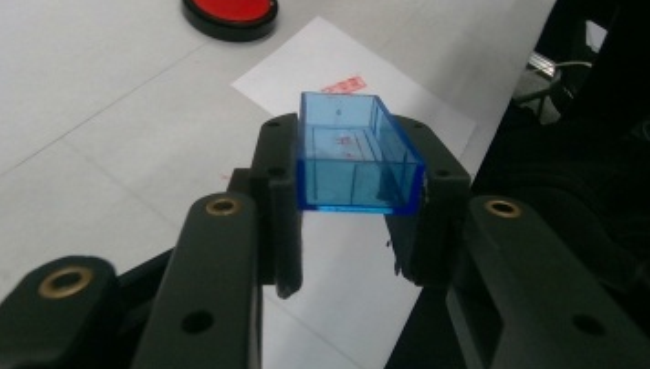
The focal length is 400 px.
nearest to cam (the surface at 119,192|the surface at 227,139) = surface at 119,192
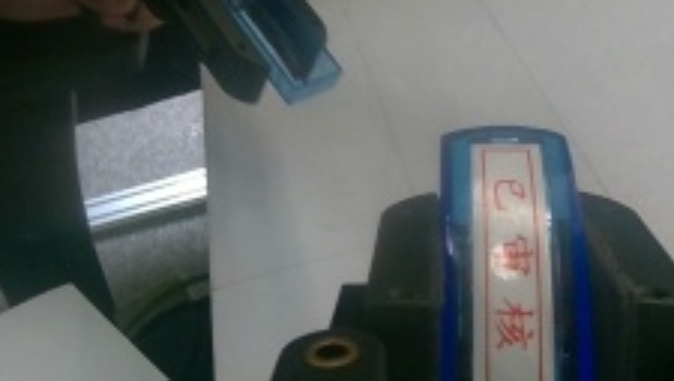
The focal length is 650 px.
nearest to cam (the blue stamp @ 513,289|the surface at 337,232) = blue stamp @ 513,289
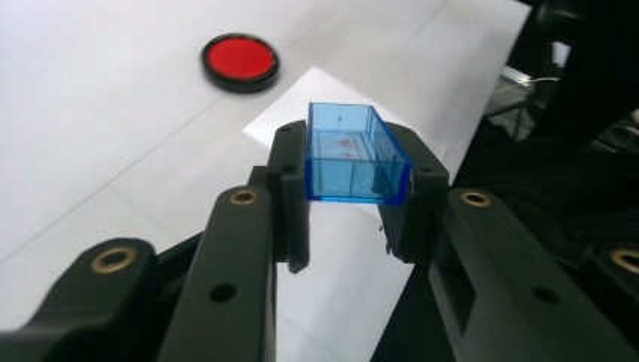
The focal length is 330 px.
nearest to cam (the surface at 91,124|the surface at 297,211) = surface at 297,211
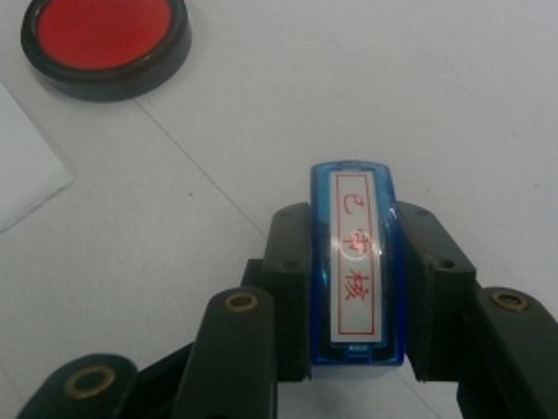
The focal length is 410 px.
nearest to cam (the surface at 46,74|the blue stamp @ 357,262) = blue stamp @ 357,262
